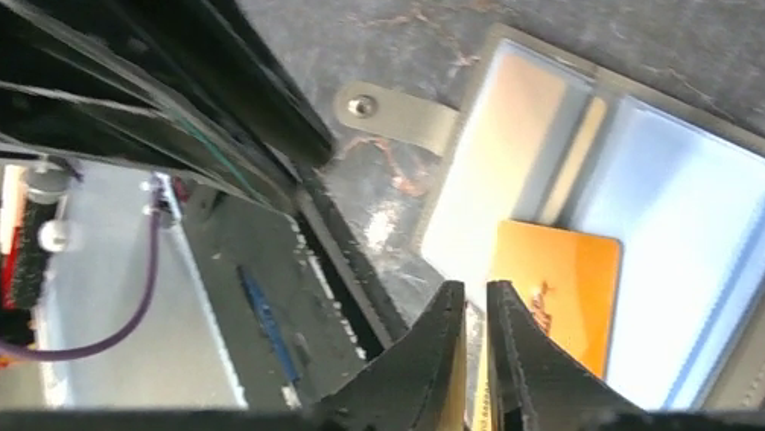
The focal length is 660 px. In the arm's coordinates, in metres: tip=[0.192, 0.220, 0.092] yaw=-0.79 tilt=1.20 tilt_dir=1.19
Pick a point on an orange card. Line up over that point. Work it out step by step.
Orange card: pixel (560, 290)
Where the gripper would land: (650, 297)
Error right in the image ≈ -0.034 m
Error up in the image ≈ 0.003 m
Image right, in the arm's axes = (cos(yaw), sin(yaw)) = (cos(-0.79), sin(-0.79)) = (0.704, -0.710)
Image up, in the arm's axes = (-sin(yaw), cos(yaw)) = (0.710, 0.704)
Move = error right * image right + error up * image up = -0.034 * (0.704, -0.710) + 0.003 * (0.710, 0.704) = (-0.022, 0.026) m
New position = tip + move = (0.192, 0.220) + (-0.022, 0.026) = (0.170, 0.246) m
Length of the move = sqrt((-0.022)^2 + 0.026^2) = 0.034 m
Lined up already (within 0.02 m)? 0.034 >= 0.02, so no
